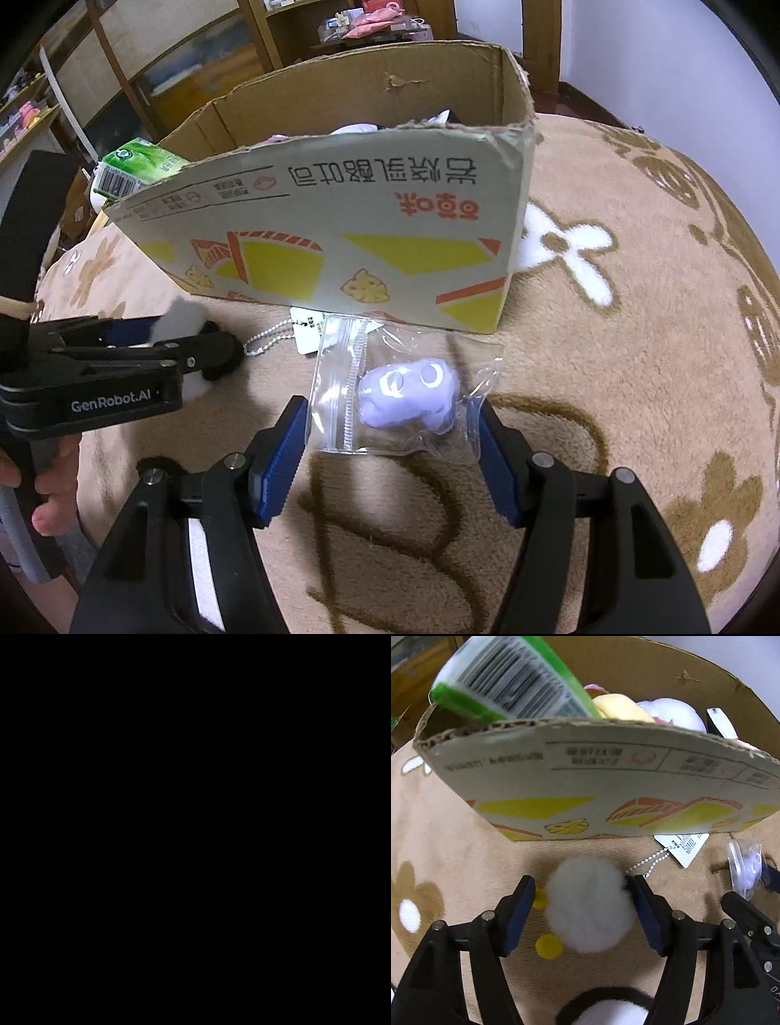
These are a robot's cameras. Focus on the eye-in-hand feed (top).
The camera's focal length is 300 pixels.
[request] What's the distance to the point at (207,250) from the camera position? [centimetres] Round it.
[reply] 14 centimetres
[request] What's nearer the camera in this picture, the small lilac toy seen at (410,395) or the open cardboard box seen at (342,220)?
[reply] The open cardboard box
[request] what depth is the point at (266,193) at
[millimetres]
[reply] 90 millimetres
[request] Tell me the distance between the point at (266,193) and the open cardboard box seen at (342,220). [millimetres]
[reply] 28 millimetres
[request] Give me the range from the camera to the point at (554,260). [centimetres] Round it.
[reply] 16 centimetres
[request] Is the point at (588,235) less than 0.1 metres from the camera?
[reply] No
